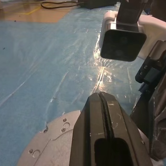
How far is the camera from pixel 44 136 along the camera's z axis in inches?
5.01

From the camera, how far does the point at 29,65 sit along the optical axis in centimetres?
25.4

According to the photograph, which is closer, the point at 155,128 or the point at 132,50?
the point at 155,128

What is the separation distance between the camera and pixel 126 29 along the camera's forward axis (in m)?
0.113

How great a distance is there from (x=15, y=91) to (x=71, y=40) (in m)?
0.202

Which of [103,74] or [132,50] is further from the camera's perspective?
[103,74]

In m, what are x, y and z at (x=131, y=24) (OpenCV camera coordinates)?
(0.043, -0.053, 0.120)

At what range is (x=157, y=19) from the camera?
12.1 centimetres

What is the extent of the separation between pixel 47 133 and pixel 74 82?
10.6 centimetres

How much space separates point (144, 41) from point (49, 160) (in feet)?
0.424

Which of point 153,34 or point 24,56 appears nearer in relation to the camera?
point 153,34

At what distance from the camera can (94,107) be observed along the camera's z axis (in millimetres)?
75

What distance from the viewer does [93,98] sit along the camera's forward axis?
0.288ft

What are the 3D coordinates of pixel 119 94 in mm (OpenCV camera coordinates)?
(54, 18, 202)

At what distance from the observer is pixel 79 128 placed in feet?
0.223

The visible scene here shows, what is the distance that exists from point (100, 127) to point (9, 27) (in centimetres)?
46.4

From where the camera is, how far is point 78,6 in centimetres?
63.6
